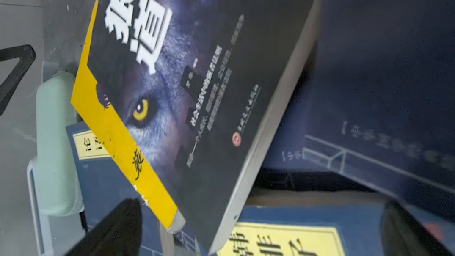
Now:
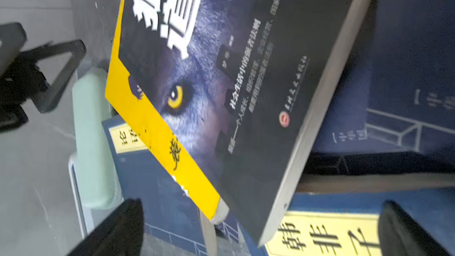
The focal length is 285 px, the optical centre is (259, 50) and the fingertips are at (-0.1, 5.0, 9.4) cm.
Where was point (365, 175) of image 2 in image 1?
[306, 191]
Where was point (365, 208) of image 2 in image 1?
[303, 221]
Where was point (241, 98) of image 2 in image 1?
[201, 116]
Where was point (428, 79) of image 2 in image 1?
[353, 114]
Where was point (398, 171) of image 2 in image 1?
[332, 188]
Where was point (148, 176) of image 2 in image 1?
[110, 185]
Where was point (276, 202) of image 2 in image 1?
[226, 214]
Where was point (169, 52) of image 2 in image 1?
[137, 66]
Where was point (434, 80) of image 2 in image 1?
[357, 115]
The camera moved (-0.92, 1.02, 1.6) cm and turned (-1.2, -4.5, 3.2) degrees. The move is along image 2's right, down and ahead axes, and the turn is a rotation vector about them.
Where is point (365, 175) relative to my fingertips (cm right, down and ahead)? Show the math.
In image 1: (306, 191)
Lens distortion: small
Without the rotation = (306, 191) rotated by (1.2, 4.5, -3.2) degrees = (336, 183)
Disparity in x = 336 - 365 = -29 px
Pixels from centre = 336 - 259 = 77 px
Depth = (focal length * move right - pixels from centre * move ahead) / disparity = (285 * (-0.92) - 77 * 1.6) / (-29) = (-262.2 - 123.2) / (-29) = -385.4 / (-29) = 13.3 cm
Right of the camera ~ 4.9 cm
Down from the camera ~ 5.5 cm
From the fingertips = (right, down, depth) - fingertips = (4.9, 5.5, 13.3) - (-0.1, 5.0, 9.4) = (5.0, 0.5, 3.9) cm
Would closing now pinch that exact spot? no
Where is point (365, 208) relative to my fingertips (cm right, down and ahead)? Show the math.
In image 1: (303, 221)
Lens distortion: small
Without the rotation = (303, 221) rotated by (1.2, 4.5, -3.2) degrees = (335, 212)
Disparity in x = 335 - 365 = -30 px
Pixels from centre = 335 - 259 = 76 px
Depth = (focal length * move right - pixels from centre * move ahead) / disparity = (285 * (-0.92) - 76 * 1.6) / (-30) = (-262.2 - 121.6) / (-30) = -383.8 / (-30) = 12.8 cm
Right of the camera ~ 4.8 cm
Down from the camera ~ 6.7 cm
From the fingertips = (right, down, depth) - fingertips = (4.8, 6.7, 12.8) - (-0.1, 5.0, 9.4) = (4.9, 1.7, 3.4) cm
Would closing now pinch that exact spot? no
